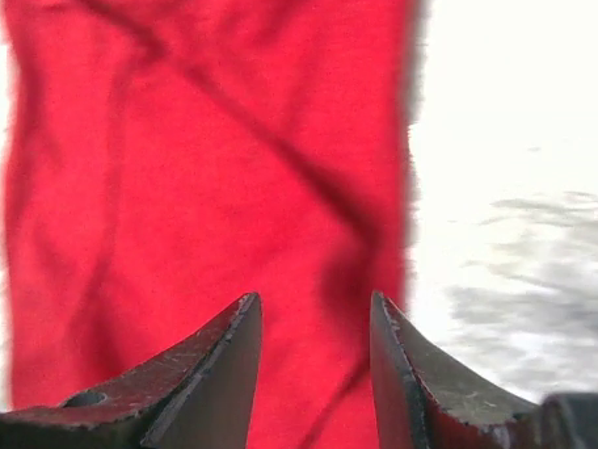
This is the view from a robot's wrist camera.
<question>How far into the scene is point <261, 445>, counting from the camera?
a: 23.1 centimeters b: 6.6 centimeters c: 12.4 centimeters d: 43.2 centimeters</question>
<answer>a: 23.1 centimeters</answer>
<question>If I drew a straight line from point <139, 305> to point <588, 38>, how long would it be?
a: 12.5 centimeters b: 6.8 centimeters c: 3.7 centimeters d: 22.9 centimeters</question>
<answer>d: 22.9 centimeters</answer>
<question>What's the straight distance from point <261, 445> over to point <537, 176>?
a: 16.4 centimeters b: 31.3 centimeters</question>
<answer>a: 16.4 centimeters</answer>
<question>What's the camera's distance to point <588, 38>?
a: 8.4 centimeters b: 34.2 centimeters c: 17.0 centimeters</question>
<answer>c: 17.0 centimeters</answer>
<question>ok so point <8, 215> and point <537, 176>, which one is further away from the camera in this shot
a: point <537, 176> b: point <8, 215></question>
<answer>b: point <8, 215></answer>
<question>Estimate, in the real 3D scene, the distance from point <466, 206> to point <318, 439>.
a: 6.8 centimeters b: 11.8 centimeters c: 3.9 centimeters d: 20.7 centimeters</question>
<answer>b: 11.8 centimeters</answer>
